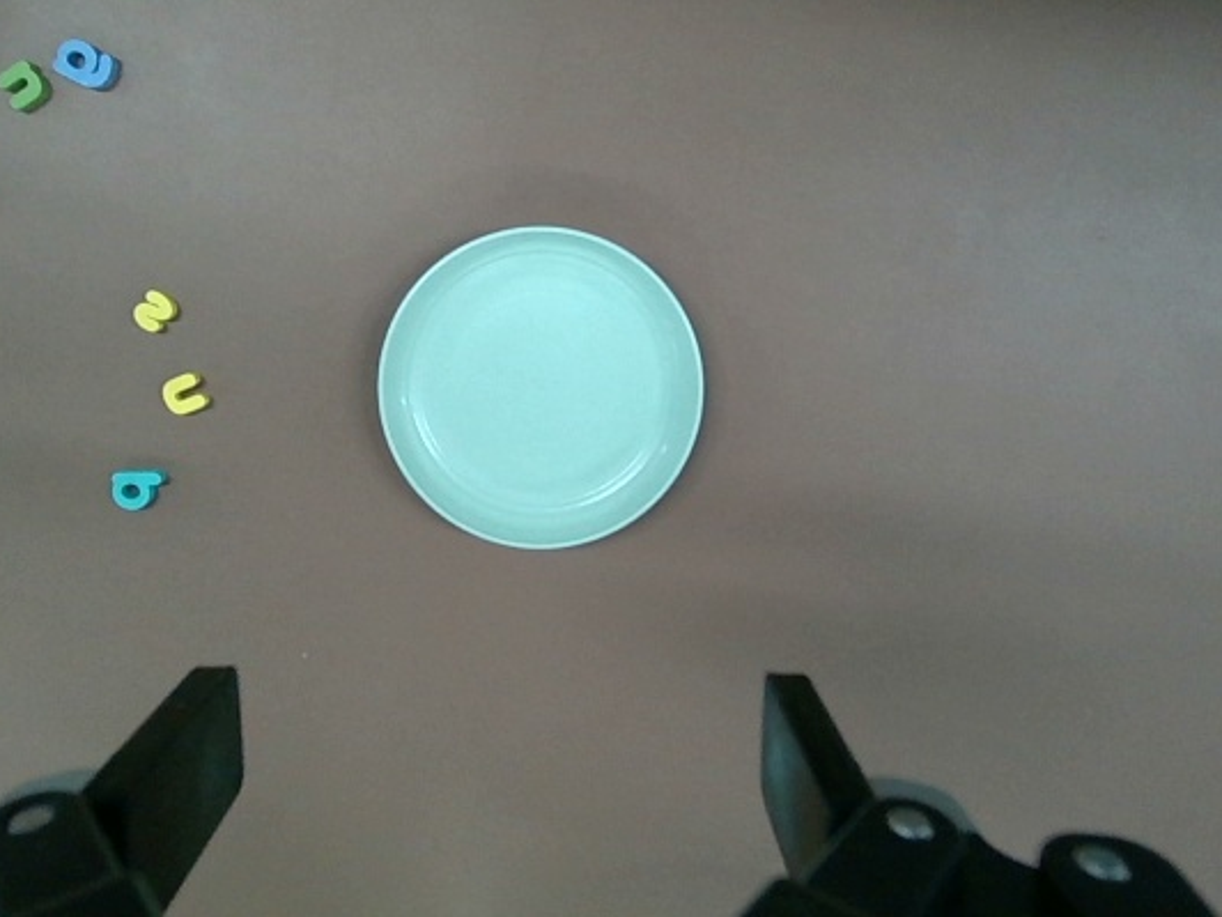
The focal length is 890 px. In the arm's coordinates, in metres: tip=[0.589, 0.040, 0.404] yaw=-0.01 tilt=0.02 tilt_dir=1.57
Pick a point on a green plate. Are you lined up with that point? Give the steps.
Green plate: pixel (538, 391)
Where the gripper would land: (545, 404)
Error right in the image: about -0.004 m
Error up in the image: about 0.008 m
Image right, in the arm's axes = (cos(yaw), sin(yaw)) = (cos(-0.01), sin(-0.01)) = (1.000, -0.010)
Image up, in the arm's axes = (-sin(yaw), cos(yaw)) = (0.010, 1.000)
Move = error right * image right + error up * image up = -0.004 * (1.000, -0.010) + 0.008 * (0.010, 1.000) = (-0.004, 0.008) m
New position = tip + move = (0.589, 0.040) + (-0.004, 0.008) = (0.585, 0.048) m
Length of the move = sqrt((-0.004)^2 + 0.008^2) = 0.009 m
Lined up (within 0.02 m)? 0.009 < 0.02, so yes
